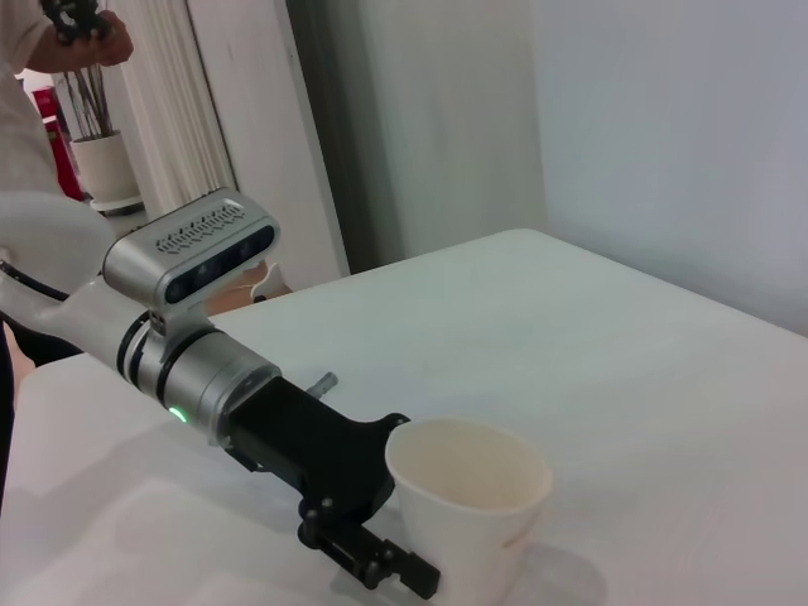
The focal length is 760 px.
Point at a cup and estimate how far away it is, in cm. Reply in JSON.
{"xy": [472, 482], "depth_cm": 39.5}
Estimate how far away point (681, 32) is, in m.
0.640
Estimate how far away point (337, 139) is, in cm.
193.5
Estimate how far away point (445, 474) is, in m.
0.393
